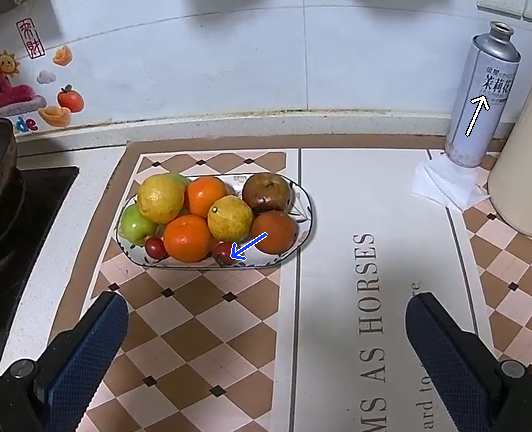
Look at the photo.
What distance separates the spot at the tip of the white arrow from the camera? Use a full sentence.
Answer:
The spot at the tip of the white arrow sits 16.0 inches from the camera.
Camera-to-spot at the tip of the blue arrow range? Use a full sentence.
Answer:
The camera is separated from the spot at the tip of the blue arrow by 16.2 inches.
